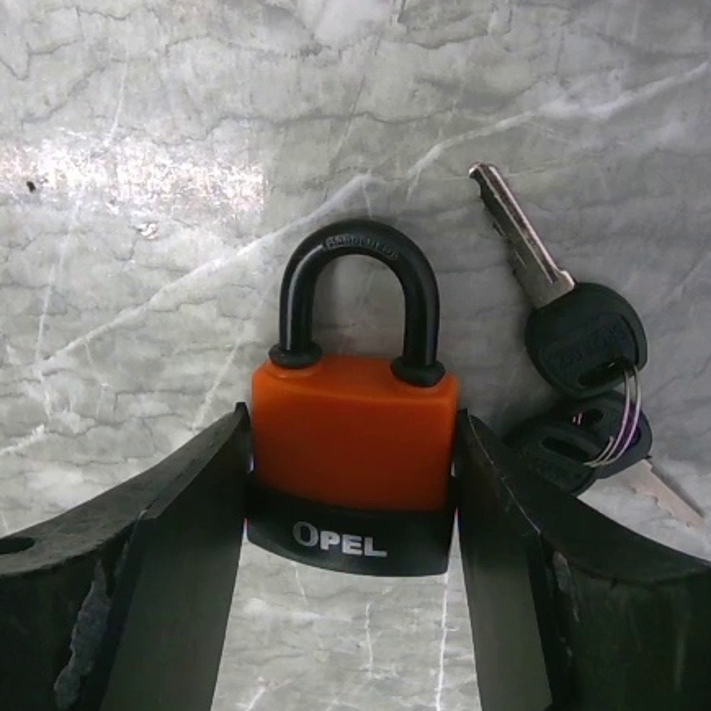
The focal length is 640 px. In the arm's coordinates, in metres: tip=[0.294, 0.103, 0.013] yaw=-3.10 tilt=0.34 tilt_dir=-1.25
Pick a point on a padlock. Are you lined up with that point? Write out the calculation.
Padlock: at (353, 432)
Where the gripper would land: (352, 425)
Error right in the picture: about 0.004 m
Error up in the picture: about 0.013 m
Picture right, in the arm's axes = (cos(yaw), sin(yaw)) = (cos(-3.10), sin(-3.10)) = (-0.999, -0.042)
Picture up, in the arm's axes = (-sin(yaw), cos(yaw)) = (0.042, -0.999)
Move = error right * picture right + error up * picture up = 0.004 * (-0.999, -0.042) + 0.013 * (0.042, -0.999) = (-0.003, -0.013) m
Target = tip + move = (0.294, 0.103) + (-0.003, -0.013) = (0.291, 0.090) m
Length of the move = sqrt((-0.003)^2 + (-0.013)^2) = 0.013 m
Lined up (within 0.02 m)? 0.013 < 0.02, so yes
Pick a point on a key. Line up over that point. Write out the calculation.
Key: at (585, 334)
Where the gripper would land: (352, 425)
Error right in the picture: about 0.048 m
Error up in the picture: about 0.029 m
Picture right, in the arm's axes = (cos(yaw), sin(yaw)) = (cos(-3.10), sin(-3.10)) = (-0.999, -0.042)
Picture up, in the arm's axes = (-sin(yaw), cos(yaw)) = (0.042, -0.999)
Move = error right * picture right + error up * picture up = 0.048 * (-0.999, -0.042) + 0.029 * (0.042, -0.999) = (-0.047, -0.031) m
Target = tip + move = (0.294, 0.103) + (-0.047, -0.031) = (0.247, 0.072) m
Length of the move = sqrt((-0.047)^2 + (-0.031)^2) = 0.056 m
Lined up before the move (within 0.02 m)? 0.056 >= 0.02, so no
